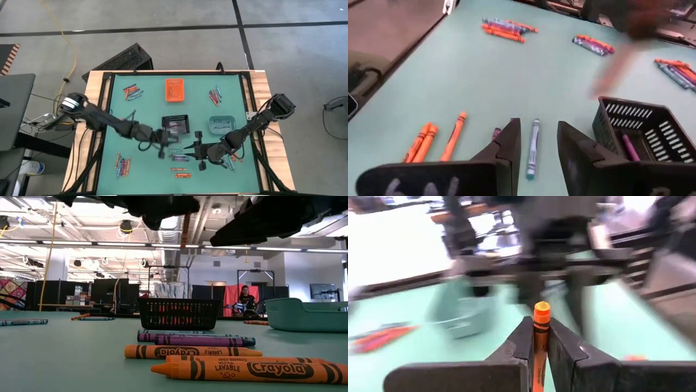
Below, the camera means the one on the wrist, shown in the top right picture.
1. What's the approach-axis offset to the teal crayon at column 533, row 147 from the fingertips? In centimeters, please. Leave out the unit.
9.1
